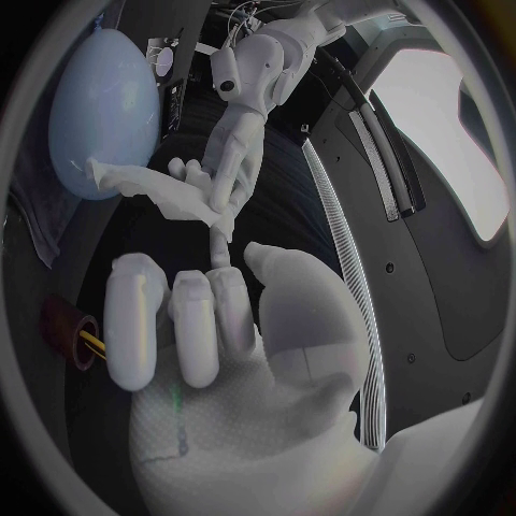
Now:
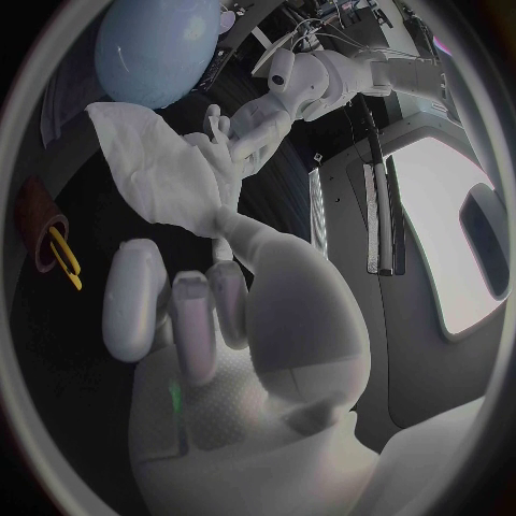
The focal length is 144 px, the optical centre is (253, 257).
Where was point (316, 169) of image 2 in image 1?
[307, 140]
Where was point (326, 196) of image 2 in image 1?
[325, 161]
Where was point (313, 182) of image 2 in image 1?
[308, 154]
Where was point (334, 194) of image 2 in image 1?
[333, 154]
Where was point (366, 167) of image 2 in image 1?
[352, 114]
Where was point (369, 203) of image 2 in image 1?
[368, 150]
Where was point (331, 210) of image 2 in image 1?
[335, 171]
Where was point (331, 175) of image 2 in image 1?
[324, 138]
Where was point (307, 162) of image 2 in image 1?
[297, 138]
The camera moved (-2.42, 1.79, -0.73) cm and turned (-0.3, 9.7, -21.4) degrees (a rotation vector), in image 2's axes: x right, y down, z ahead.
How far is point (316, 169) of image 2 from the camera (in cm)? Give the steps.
Match in image 1: (307, 140)
Lens distortion: too large to triangulate
Depth: about 259.4 cm
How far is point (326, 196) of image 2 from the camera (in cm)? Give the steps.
Match in image 1: (325, 161)
Lens distortion: too large to triangulate
Depth: about 213.6 cm
